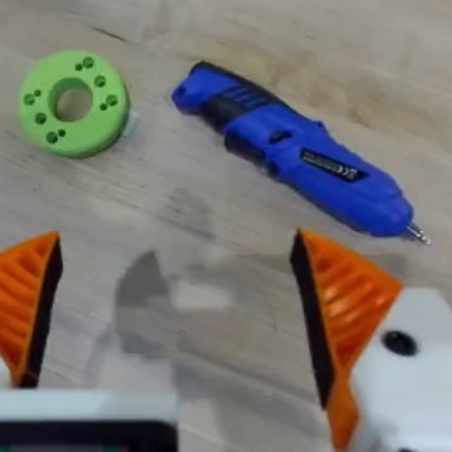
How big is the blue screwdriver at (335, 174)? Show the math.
True span ~ 22.0 cm
Opposite edges: (186, 79), (419, 228)
Span in the image = sqrt((419 - 186)**2 + (228 - 79)**2) = 277 px
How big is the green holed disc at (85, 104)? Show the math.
True span ~ 9.1 cm
Opposite edges: (19, 104), (128, 104)
Span in the image = 128 - 19 = 109 px
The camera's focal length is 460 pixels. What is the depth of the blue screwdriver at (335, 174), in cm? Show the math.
Distance from the camera = focal length * true span / span in the image = 460 * 22.0 / 277 = 36.5 cm
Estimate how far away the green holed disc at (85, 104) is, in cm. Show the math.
Distance from the camera = focal length * true span / span in the image = 460 * 9.1 / 109 = 38.4 cm
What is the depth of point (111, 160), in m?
0.39
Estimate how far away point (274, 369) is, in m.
0.37
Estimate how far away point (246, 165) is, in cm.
38.6
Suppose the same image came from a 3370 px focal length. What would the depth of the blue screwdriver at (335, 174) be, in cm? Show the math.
Distance from the camera = focal length * true span / span in the image = 3370 * 22.0 / 277 = 267.7 cm
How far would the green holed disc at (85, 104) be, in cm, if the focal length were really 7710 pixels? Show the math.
Distance from the camera = focal length * true span / span in the image = 7710 * 9.1 / 109 = 643.7 cm
